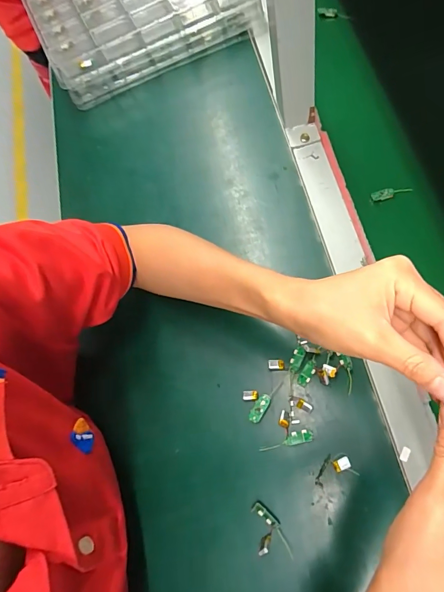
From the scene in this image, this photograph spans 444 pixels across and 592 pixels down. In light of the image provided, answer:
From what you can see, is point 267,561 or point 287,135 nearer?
point 267,561

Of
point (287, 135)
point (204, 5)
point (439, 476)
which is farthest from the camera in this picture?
point (204, 5)

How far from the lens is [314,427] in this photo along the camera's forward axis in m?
0.354

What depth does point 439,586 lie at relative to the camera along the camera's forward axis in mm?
156

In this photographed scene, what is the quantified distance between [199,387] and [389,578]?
0.839ft

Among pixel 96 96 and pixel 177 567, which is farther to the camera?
pixel 96 96

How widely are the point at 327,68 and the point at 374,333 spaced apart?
0.541m

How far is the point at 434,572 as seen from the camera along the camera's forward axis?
159mm

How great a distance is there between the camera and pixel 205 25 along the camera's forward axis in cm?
54.1

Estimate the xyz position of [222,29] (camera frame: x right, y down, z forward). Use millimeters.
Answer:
(12, -371, 546)

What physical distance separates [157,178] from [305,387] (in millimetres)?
322

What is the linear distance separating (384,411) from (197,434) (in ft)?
0.612

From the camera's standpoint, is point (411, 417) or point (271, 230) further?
point (271, 230)

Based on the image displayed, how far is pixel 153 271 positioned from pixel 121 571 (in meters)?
0.245

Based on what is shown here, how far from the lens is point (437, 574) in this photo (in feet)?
0.518

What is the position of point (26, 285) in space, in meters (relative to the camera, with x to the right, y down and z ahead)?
(-0.127, -0.006, 0.292)

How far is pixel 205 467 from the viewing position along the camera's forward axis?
368 mm

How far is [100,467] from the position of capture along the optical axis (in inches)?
12.83

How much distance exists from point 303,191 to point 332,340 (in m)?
0.277

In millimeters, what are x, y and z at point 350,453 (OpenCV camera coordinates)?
(126, 150, 336)

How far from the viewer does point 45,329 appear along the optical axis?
322 mm

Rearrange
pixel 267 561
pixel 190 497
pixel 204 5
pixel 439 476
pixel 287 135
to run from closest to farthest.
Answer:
pixel 439 476 → pixel 267 561 → pixel 190 497 → pixel 287 135 → pixel 204 5

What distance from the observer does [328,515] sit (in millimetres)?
327
